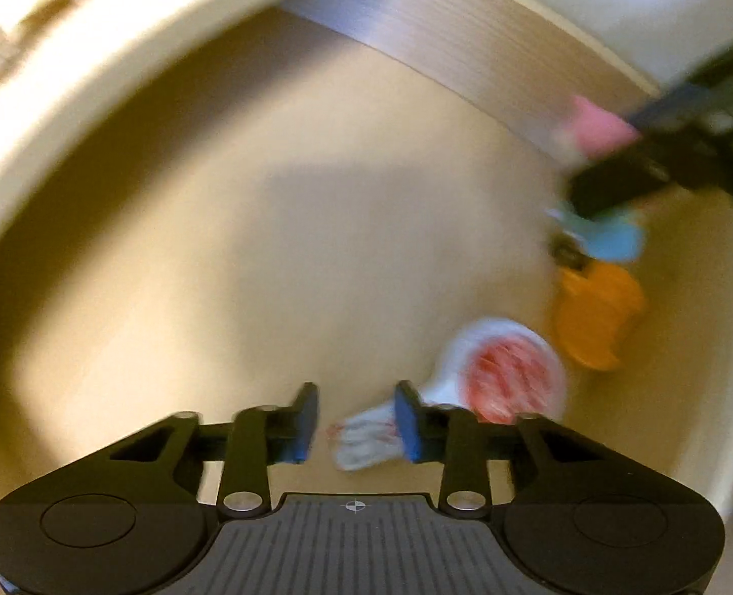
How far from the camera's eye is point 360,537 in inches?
1.99

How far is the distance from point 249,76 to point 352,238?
0.134 metres

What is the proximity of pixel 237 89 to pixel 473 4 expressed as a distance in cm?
15.0

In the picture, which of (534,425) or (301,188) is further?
(301,188)

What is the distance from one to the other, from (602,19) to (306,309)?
243 millimetres

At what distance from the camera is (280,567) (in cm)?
4.4

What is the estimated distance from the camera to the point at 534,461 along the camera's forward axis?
6.8 cm

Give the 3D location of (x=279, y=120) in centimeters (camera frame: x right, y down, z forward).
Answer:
(-4.9, -10.1, 19.5)

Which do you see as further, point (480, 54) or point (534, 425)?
point (480, 54)

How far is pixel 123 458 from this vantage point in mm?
65

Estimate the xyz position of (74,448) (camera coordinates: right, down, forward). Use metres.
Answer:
(-0.142, 0.074, 0.132)

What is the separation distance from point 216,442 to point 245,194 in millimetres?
132

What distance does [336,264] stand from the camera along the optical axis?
175mm

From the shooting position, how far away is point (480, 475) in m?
0.068

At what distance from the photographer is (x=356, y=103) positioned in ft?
0.673

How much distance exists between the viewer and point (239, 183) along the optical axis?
18.0 cm

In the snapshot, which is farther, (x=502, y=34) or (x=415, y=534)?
(x=502, y=34)
